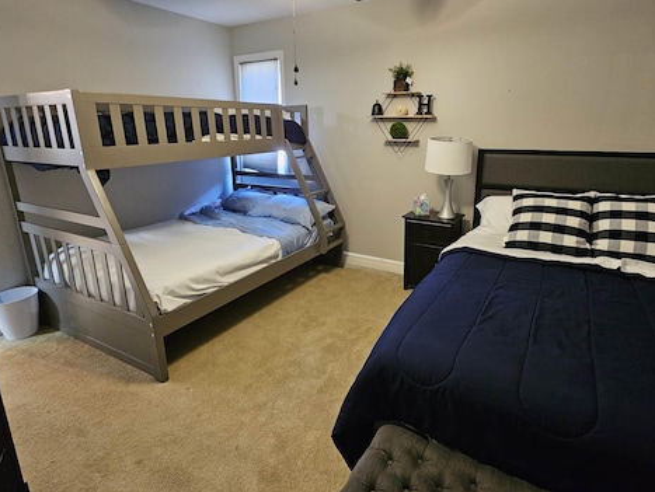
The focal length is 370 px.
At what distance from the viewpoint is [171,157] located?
2437 mm

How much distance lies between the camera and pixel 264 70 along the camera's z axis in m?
3.88

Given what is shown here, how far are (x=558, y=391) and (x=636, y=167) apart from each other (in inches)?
82.1

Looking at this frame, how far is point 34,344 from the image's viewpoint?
2.62m

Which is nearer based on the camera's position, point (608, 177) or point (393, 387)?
point (393, 387)

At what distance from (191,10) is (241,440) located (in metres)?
3.52

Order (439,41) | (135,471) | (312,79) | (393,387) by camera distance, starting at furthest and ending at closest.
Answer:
(312,79) → (439,41) → (135,471) → (393,387)

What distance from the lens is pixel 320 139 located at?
12.0 ft

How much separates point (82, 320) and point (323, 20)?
10.1ft

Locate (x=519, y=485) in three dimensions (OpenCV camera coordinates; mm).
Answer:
(547, 672, 1063)

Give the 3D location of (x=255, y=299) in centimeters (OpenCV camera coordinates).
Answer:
(-58, 43, 315)

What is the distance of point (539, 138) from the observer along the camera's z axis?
104 inches

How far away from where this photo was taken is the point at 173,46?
11.4ft

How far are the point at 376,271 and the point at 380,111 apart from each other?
152cm

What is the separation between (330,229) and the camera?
142 inches

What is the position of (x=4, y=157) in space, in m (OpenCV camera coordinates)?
(-2.10, -0.59, 2.54)

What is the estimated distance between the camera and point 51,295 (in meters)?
2.69

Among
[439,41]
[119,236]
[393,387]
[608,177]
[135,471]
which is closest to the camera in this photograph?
[393,387]

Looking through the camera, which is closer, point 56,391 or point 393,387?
point 393,387

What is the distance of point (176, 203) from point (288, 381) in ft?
7.80

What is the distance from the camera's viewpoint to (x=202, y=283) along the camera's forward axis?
2.40 metres

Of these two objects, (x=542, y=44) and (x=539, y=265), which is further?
(x=542, y=44)

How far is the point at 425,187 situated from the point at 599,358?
2.21 meters
